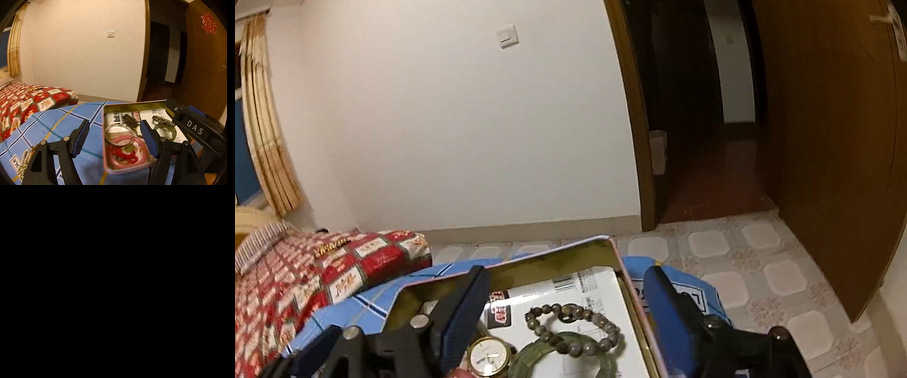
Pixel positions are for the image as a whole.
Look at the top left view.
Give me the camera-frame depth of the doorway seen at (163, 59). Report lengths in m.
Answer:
2.276 m
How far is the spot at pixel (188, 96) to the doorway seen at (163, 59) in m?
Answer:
1.789 m
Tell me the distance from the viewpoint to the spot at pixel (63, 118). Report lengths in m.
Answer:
0.210 m
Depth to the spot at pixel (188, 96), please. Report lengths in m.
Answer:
1.001 m
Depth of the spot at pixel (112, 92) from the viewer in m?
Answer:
1.320 m
